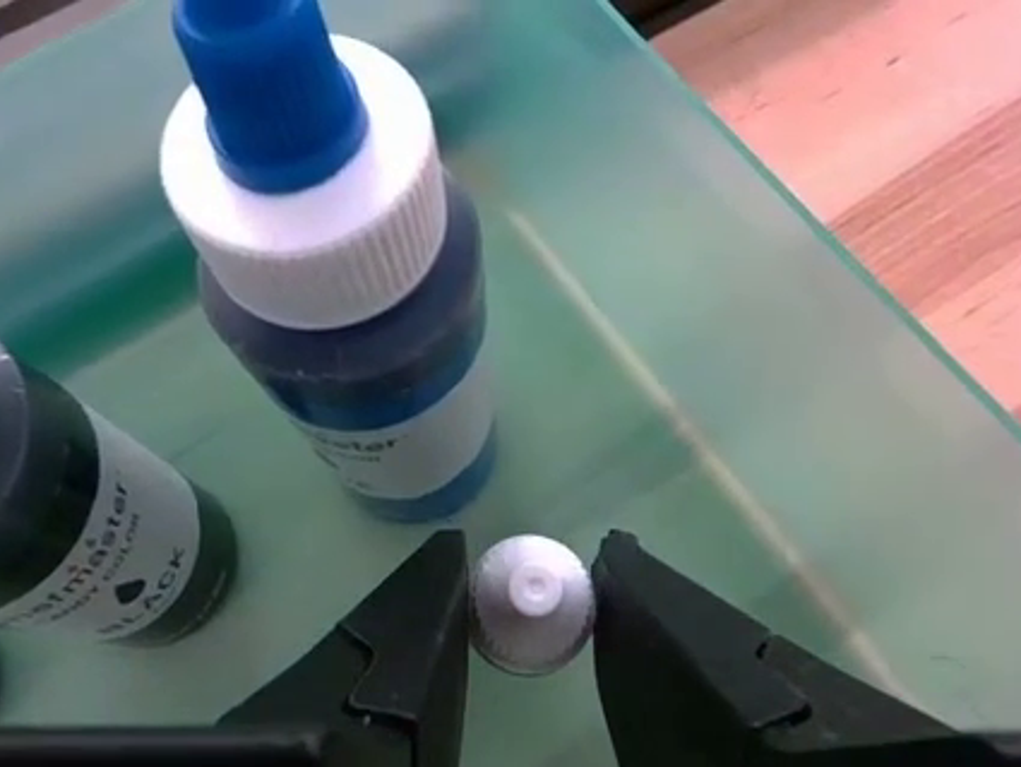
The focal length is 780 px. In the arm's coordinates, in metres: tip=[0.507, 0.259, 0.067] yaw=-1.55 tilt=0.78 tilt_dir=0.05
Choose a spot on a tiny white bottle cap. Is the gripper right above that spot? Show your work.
Tiny white bottle cap: pixel (532, 587)
Spot straight below the gripper: (543, 574)
Gap right in the picture ≈ -0.002 m
Gap up in the picture ≈ -0.004 m
Picture right, in the arm's axes = (cos(yaw), sin(yaw)) = (cos(-1.55), sin(-1.55)) = (0.021, -1.000)
Picture up, in the arm's axes = (-sin(yaw), cos(yaw)) = (1.000, 0.021)
Move = gap right × picture right + gap up × picture up = -0.002 × (0.021, -1.000) + (-0.004) × (1.000, 0.021) = (-0.004, 0.002) m
Goal = tip + move = (0.507, 0.259) + (-0.004, 0.002) = (0.503, 0.261) m
Length of the move = √((-0.004)² + 0.002²) = 0.004 m
Lined up (within 0.02 m)? 0.004 < 0.02, so yes
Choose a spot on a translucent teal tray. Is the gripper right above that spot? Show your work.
Translucent teal tray: pixel (745, 419)
Spot straight below the gripper: (543, 574)
Gap right in the picture ≈ 0.046 m
Gap up in the picture ≈ 0.044 m
Picture right, in the arm's axes = (cos(yaw), sin(yaw)) = (cos(-1.55), sin(-1.55)) = (0.021, -1.000)
Picture up, in the arm's axes = (-sin(yaw), cos(yaw)) = (1.000, 0.021)
Move = gap right × picture right + gap up × picture up = 0.046 × (0.021, -1.000) + 0.044 × (1.000, 0.021) = (0.045, -0.045) m
Goal = tip + move = (0.507, 0.259) + (0.045, -0.045) = (0.552, 0.214) m
Length of the move = √(0.045² + (-0.045)²) = 0.064 m
Lined up (within 0.02 m)? 0.064 ≥ 0.02, so no
